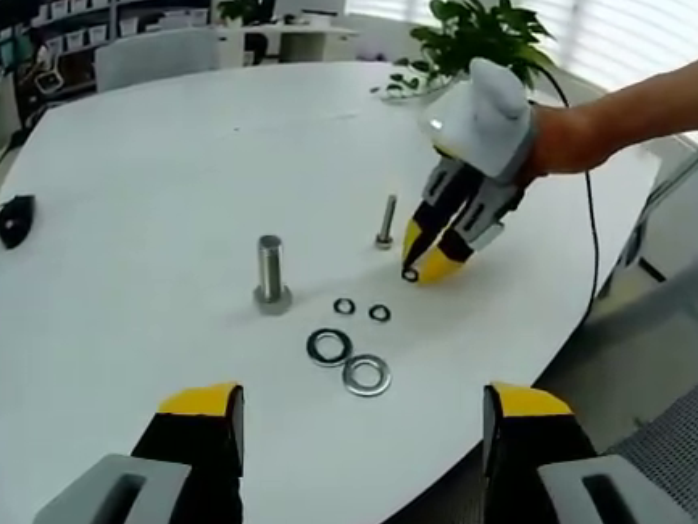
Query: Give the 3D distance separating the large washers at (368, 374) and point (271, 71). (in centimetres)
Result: about 106.3 cm
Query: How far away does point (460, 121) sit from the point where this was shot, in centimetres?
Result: about 21.1 cm
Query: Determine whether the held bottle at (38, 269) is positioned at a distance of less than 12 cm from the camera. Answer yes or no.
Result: not in this picture
